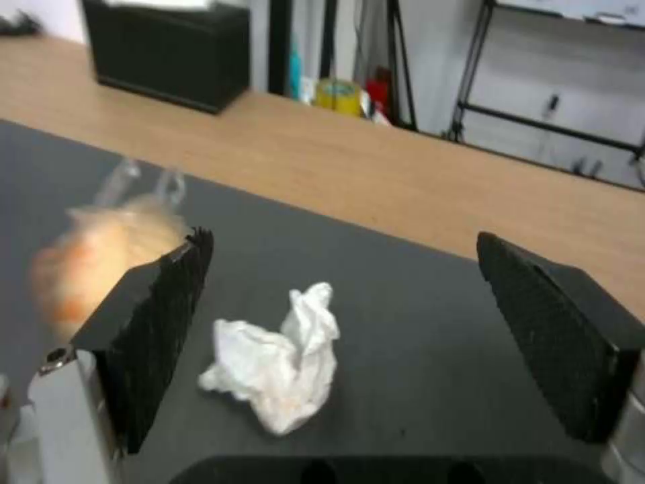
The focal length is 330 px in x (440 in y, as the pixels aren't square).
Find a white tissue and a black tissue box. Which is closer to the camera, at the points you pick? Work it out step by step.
White tissue: pixel (281, 372), depth ≈ 17.7 cm
Black tissue box: pixel (182, 58), depth ≈ 45.8 cm
Comparison: 17.7 < 45.8
Closer to the camera: white tissue
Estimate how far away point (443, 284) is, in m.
0.29
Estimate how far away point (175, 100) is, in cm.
46.3
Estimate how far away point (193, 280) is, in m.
0.11
